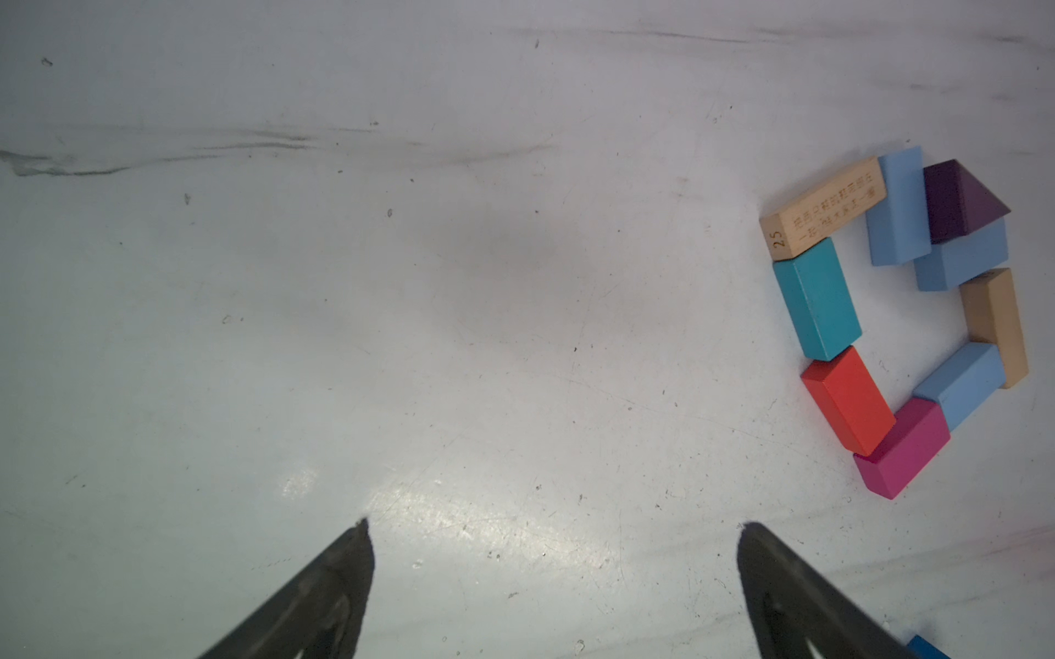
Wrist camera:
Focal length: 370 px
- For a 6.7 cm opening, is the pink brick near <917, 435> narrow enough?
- Yes.
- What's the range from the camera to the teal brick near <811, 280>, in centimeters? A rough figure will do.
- About 20 cm.
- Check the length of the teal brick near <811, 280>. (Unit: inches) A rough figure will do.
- Around 2 in long.
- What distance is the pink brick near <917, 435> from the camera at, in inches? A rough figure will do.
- Somewhere near 9 in.
